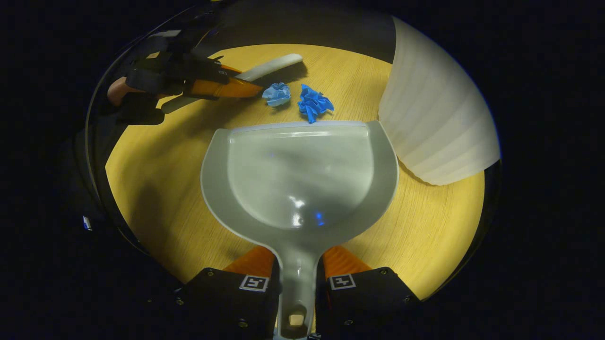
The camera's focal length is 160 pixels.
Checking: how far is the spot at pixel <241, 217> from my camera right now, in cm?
14.0 cm
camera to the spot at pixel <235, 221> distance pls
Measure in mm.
127 mm
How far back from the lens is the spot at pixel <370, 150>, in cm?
17.1 cm
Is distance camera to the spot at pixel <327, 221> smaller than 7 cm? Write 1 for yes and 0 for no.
0
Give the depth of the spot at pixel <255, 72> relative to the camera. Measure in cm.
18.6 cm
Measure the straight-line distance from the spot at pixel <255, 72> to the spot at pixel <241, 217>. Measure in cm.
24.4 cm
